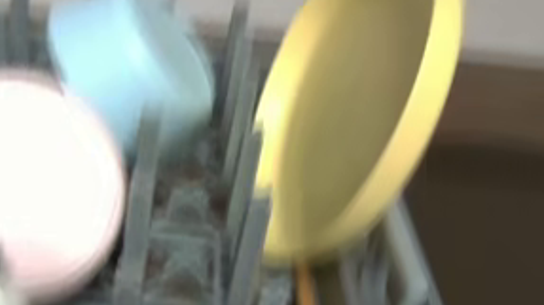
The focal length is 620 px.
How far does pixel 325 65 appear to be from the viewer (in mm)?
375

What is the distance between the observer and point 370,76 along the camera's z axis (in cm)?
32.7

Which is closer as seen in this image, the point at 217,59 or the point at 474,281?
the point at 474,281

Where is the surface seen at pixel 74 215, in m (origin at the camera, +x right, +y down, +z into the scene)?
(-0.085, 0.027, 0.258)

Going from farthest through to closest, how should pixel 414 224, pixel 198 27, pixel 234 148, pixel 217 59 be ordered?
pixel 198 27 > pixel 217 59 > pixel 414 224 > pixel 234 148

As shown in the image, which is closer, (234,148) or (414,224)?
(234,148)

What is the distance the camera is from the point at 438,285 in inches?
15.12

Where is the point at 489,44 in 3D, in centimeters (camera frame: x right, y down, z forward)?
(22.7, -11.5, 68.4)

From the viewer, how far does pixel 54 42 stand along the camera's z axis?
1.089 feet

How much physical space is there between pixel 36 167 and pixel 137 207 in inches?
1.85

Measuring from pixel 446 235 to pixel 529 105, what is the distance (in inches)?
9.58

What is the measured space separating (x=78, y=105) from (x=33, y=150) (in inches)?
1.27

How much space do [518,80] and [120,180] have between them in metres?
0.496

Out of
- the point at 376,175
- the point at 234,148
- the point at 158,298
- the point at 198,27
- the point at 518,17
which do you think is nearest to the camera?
the point at 376,175

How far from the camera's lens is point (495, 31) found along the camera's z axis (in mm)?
676

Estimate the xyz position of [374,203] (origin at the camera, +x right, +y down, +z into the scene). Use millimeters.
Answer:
(40, 20, 254)

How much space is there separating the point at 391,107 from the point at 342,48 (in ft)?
0.248

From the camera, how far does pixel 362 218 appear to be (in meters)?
0.258

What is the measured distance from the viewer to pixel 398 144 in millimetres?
245

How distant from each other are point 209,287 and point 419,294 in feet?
0.406

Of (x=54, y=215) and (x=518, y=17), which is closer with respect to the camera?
(x=54, y=215)

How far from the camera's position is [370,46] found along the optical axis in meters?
0.335

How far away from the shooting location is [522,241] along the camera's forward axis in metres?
0.435
